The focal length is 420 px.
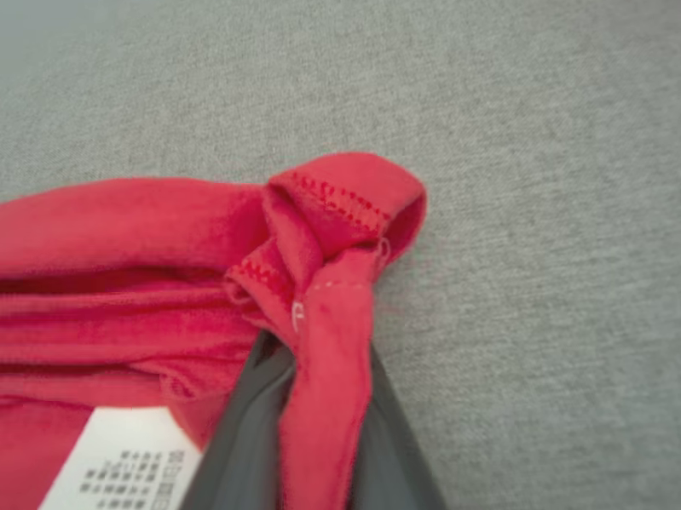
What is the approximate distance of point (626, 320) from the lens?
9.5 cm

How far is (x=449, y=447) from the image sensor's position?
87 mm

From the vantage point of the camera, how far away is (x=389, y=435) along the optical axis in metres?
0.06

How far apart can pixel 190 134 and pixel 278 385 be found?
0.377ft

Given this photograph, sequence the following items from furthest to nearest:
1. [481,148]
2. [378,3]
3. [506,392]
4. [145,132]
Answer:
[378,3]
[145,132]
[481,148]
[506,392]

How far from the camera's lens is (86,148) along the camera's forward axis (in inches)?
6.38

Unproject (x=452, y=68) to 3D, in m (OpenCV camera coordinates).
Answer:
(0.037, -0.063, 0.148)

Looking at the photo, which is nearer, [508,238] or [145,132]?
[508,238]

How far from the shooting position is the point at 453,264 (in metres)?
0.11

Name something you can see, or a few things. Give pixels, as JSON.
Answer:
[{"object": "red cloth", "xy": [7, 306]}, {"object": "white care label", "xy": [108, 485]}]

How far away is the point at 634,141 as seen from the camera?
0.392 ft

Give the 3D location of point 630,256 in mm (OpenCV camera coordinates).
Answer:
(66, 0, 103)

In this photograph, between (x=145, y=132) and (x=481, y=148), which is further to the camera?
(x=145, y=132)

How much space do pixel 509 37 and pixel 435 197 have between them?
0.08 m

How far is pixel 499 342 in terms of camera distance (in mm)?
96

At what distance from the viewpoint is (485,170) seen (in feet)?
0.40

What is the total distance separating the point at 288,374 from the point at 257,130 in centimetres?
10.0

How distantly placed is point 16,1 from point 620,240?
77.1cm
